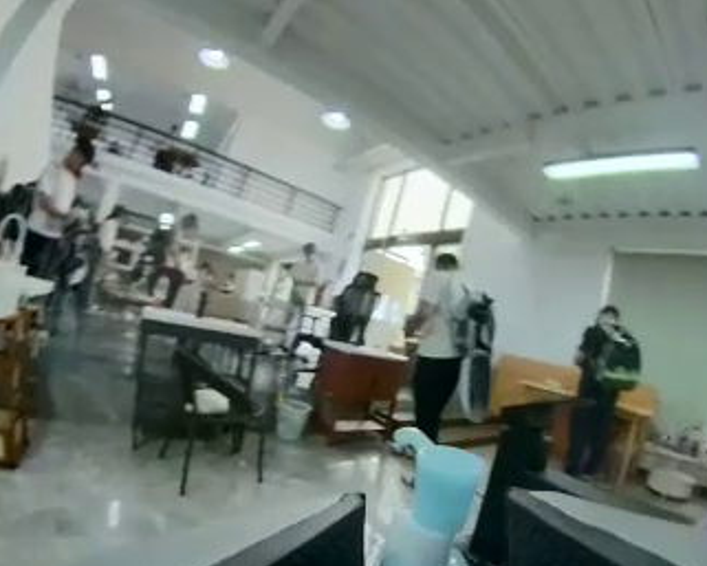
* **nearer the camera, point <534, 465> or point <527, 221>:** point <534, 465>
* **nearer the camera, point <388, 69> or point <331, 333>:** point <388, 69>
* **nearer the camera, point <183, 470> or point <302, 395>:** point <183, 470>
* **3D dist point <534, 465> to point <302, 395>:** 2.67 meters
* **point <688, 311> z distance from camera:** 2.41 meters
